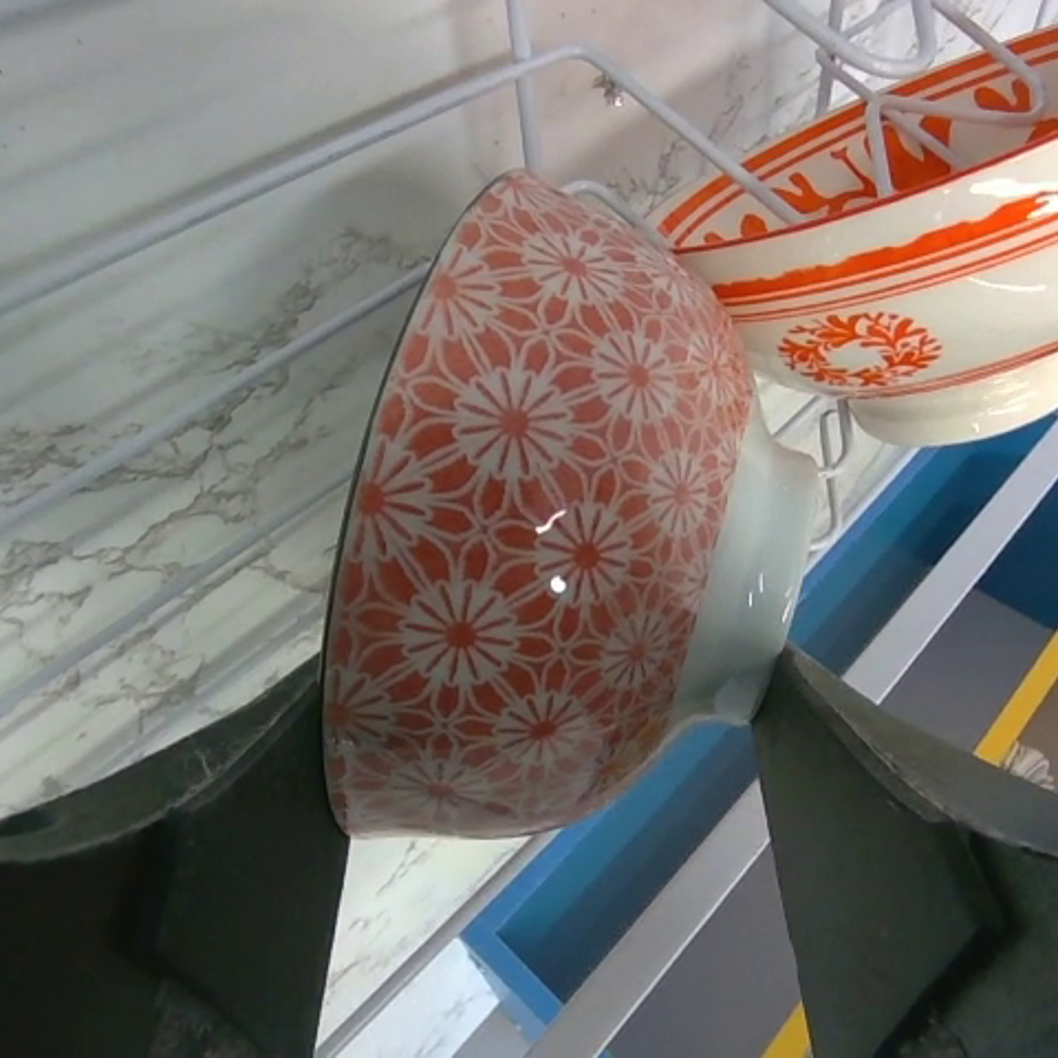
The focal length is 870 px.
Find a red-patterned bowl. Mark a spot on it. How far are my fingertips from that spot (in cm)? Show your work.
Where the fingertips would meet: pixel (557, 651), depth ≈ 14.9 cm
Red-patterned bowl: pixel (580, 523), depth ≈ 10.5 cm
Ahead = object depth − fingertip depth = 10.5 − 14.9 = -4.4 cm
Right of the fingertips ≈ 0.3 cm
Down from the fingertips ≈ -2.2 cm
Total distance = √(ahead² + right² + down²) = √((-4.4)² + 0.3² + (-2.2)²) = 4.9 cm
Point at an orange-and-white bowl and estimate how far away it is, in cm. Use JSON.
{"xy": [942, 303], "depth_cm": 13.1}
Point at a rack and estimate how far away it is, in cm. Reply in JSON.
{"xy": [36, 281], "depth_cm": 13.2}
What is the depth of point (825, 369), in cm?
15.1
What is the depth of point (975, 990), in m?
0.064
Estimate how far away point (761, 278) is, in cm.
14.0
